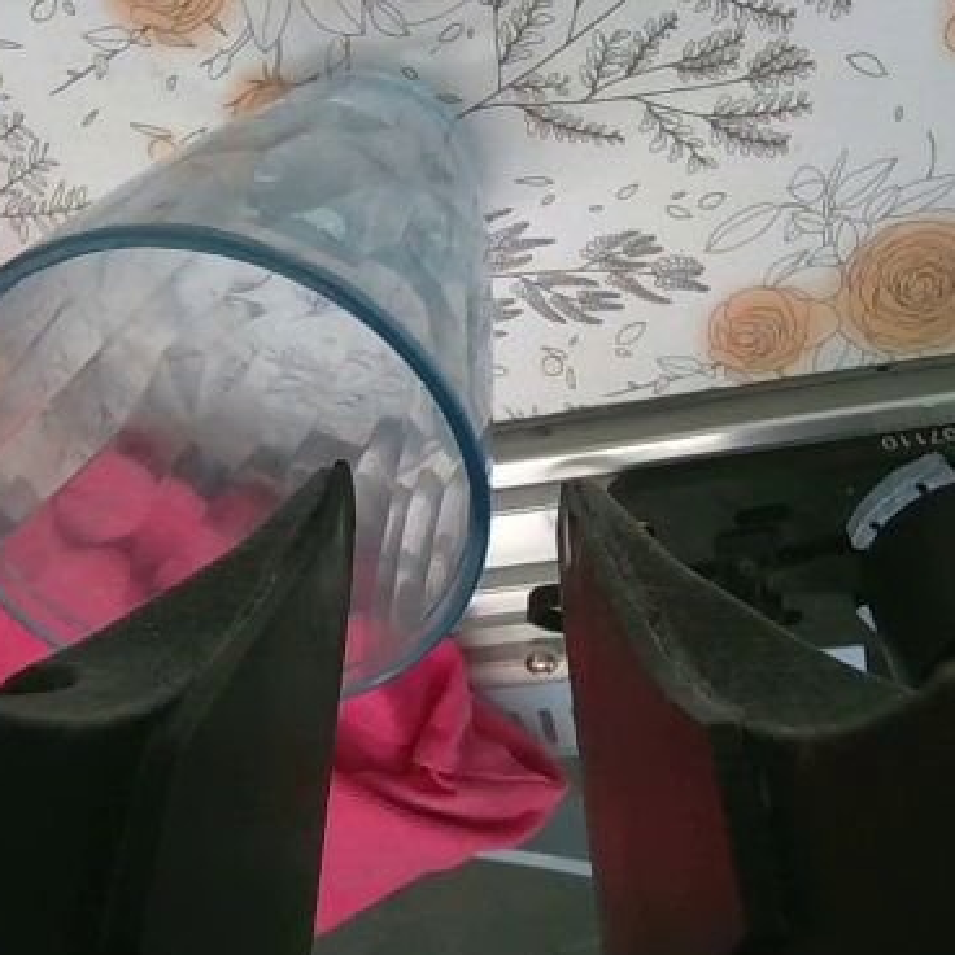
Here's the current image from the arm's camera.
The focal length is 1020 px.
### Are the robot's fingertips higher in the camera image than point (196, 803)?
yes

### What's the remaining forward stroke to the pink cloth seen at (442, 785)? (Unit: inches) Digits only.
0.8

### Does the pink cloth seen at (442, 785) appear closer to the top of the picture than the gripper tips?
no

